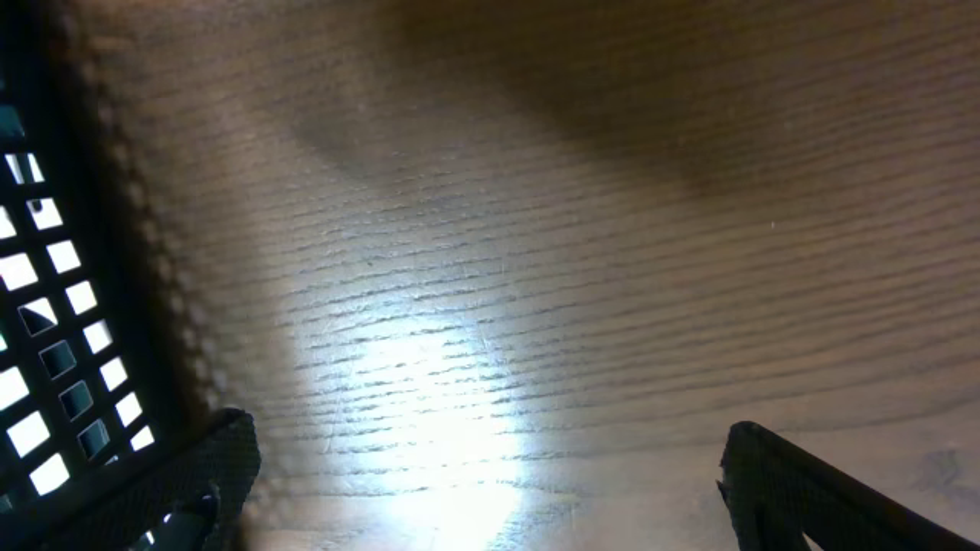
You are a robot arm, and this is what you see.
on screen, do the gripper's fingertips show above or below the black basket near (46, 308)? Below
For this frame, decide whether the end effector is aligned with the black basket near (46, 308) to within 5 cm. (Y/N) N
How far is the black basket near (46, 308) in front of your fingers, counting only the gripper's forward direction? Around 43 mm
